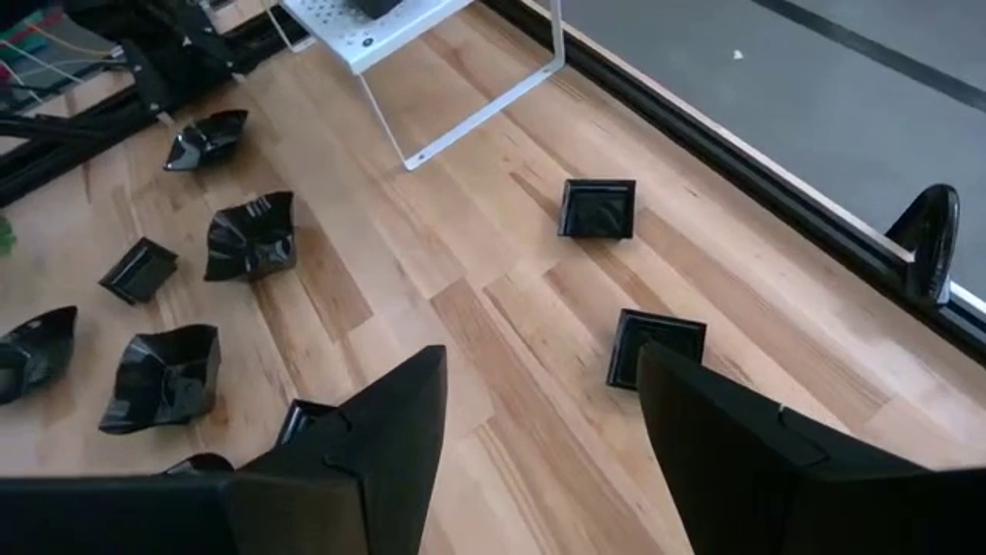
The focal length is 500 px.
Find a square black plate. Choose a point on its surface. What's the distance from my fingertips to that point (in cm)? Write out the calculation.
Where the fingertips would meet: pixel (551, 362), depth ≈ 10.9 cm
Square black plate: pixel (596, 201), depth ≈ 44.1 cm
Ahead = object depth − fingertip depth = 44.1 − 10.9 = 33.2 cm
Right of the fingertips ≈ 7.3 cm
Down from the fingertips ≈ -8.6 cm
Total distance = √(ahead² + right² + down²) = √(33.2² + 7.3² + (-8.6)²) = 35.1 cm
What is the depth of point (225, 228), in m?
0.482
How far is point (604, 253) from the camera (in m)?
0.428
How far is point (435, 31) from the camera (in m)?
0.632
